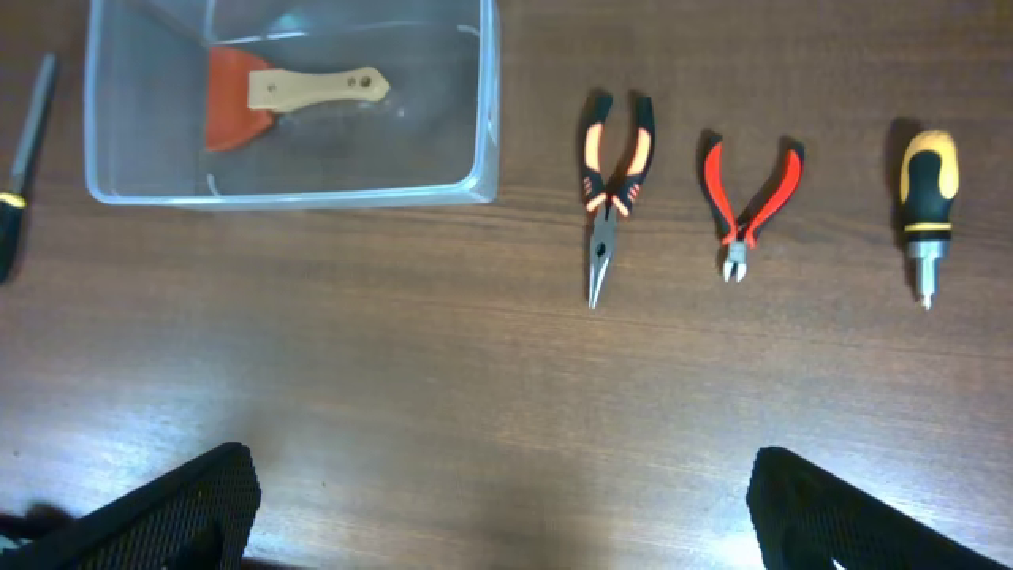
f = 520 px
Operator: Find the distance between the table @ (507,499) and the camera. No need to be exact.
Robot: 16 inches.
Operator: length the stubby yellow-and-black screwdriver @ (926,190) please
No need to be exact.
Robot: 5 inches.
